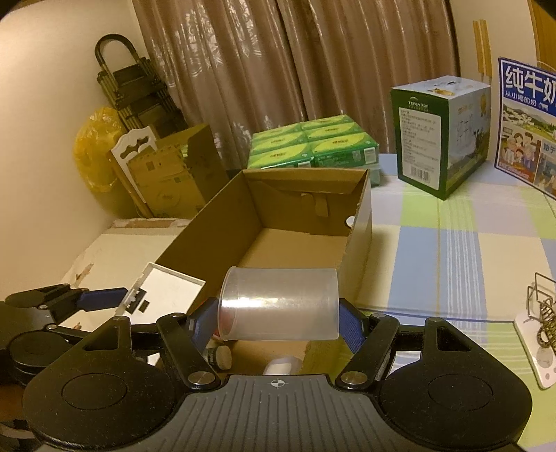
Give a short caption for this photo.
Gripper holding a clear container by an open box

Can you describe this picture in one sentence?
A black gripper holds a clear jar-like container on its side in front of an open cardboard box on a table, with green packages, a green and white box and brown curtains behind.

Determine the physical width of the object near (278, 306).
40 mm

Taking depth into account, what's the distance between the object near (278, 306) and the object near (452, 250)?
350 mm

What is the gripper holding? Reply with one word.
Jar

